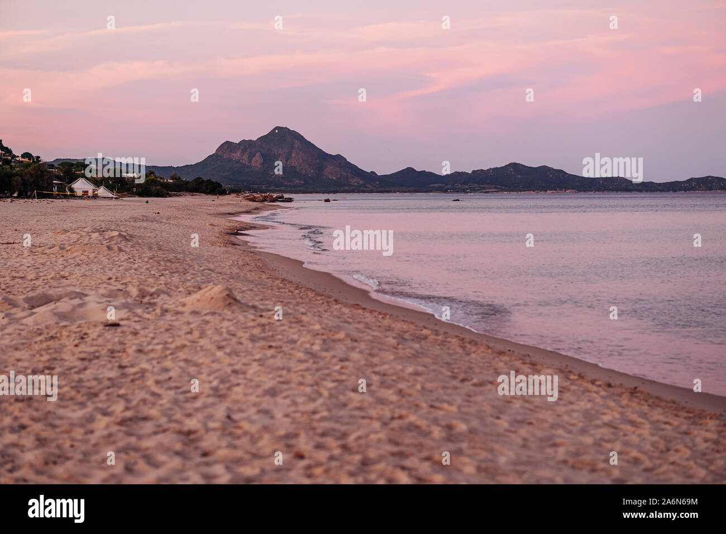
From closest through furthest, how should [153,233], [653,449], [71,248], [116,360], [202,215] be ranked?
[653,449], [116,360], [71,248], [153,233], [202,215]

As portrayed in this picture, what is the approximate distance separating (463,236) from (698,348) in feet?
107

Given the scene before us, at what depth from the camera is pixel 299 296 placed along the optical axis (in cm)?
1459

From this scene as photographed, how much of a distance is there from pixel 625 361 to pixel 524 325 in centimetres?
322

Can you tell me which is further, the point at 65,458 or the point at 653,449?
the point at 653,449

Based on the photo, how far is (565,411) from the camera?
749 centimetres

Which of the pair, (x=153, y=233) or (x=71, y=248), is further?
(x=153, y=233)

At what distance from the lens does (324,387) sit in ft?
24.0

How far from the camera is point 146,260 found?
58.1ft

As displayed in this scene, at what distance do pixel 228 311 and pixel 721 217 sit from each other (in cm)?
8421

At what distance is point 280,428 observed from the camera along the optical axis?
6.02m

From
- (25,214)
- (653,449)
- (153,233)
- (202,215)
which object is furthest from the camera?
(202,215)

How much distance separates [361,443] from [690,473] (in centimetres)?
369

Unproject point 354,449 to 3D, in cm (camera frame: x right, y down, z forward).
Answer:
(-9, 191, 559)

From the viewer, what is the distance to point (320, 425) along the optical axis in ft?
20.2

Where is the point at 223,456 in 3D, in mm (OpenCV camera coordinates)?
(-1406, 1905, 5371)

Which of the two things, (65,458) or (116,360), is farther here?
(116,360)

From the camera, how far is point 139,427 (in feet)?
19.6

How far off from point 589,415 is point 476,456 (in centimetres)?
263

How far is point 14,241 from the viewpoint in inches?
853

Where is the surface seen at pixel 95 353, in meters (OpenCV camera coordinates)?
(-4.21, 1.37, 8.41)

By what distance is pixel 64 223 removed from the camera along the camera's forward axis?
3222 cm
